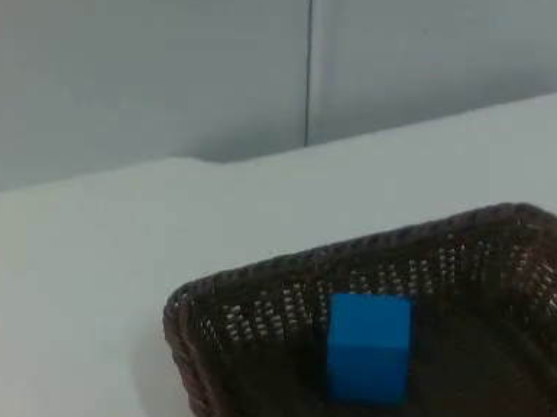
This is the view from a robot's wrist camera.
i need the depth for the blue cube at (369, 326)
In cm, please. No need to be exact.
56
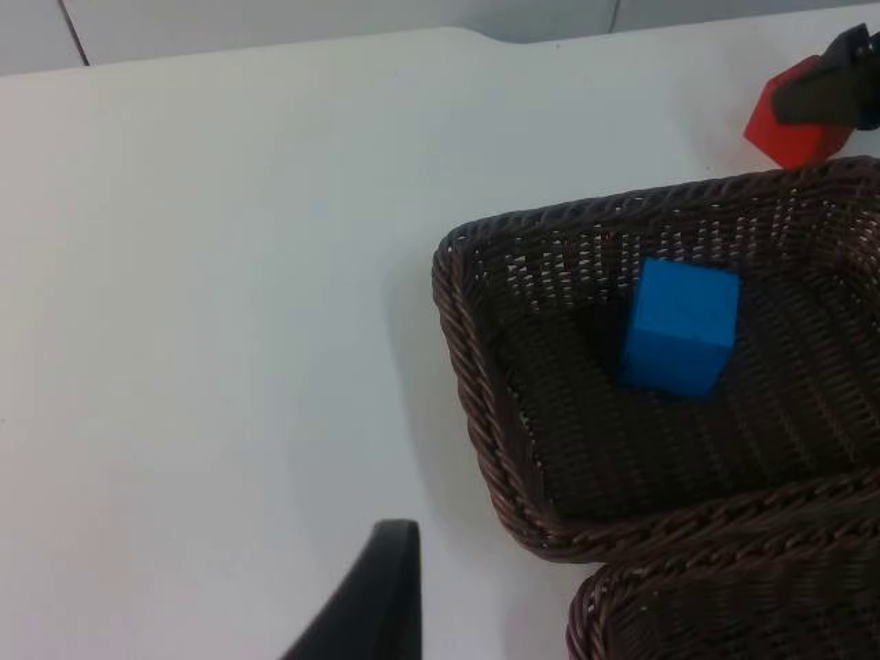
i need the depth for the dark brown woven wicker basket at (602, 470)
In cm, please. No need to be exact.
44
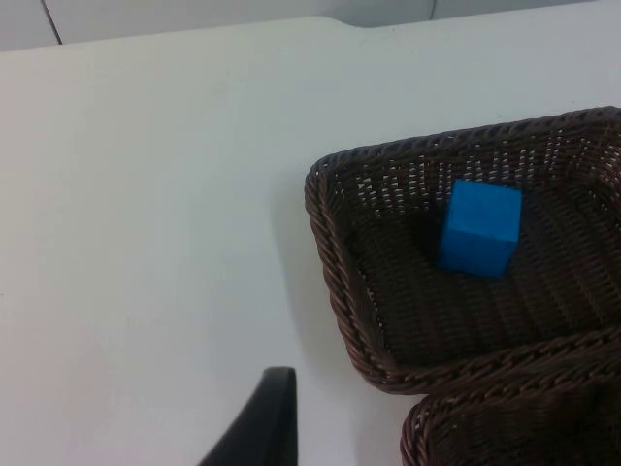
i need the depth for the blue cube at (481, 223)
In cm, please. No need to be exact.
43
